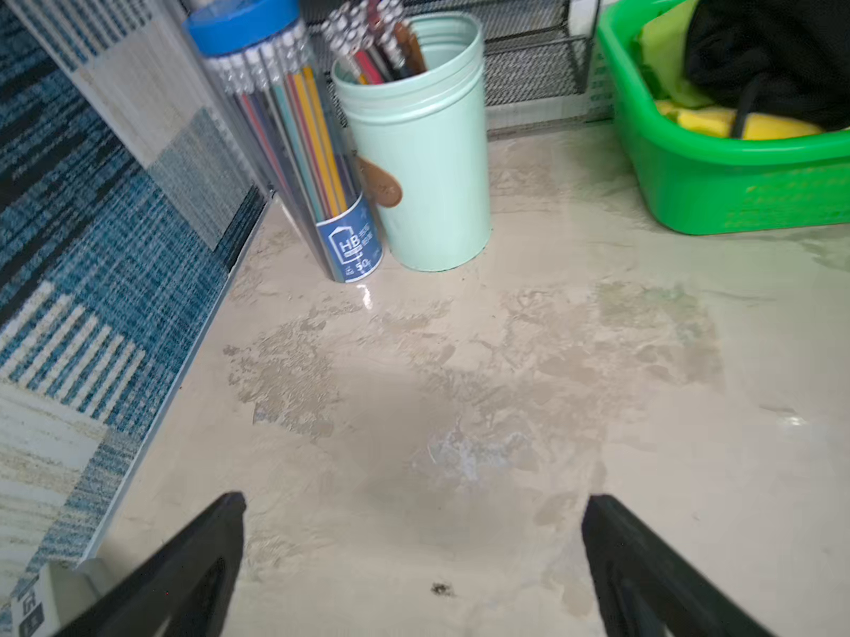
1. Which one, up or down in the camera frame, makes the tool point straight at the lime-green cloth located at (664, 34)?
up
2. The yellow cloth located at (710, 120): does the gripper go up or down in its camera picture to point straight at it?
up
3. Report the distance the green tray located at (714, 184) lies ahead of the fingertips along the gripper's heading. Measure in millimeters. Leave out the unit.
195
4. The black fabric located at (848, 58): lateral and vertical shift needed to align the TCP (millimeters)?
209 to the right, 113 up
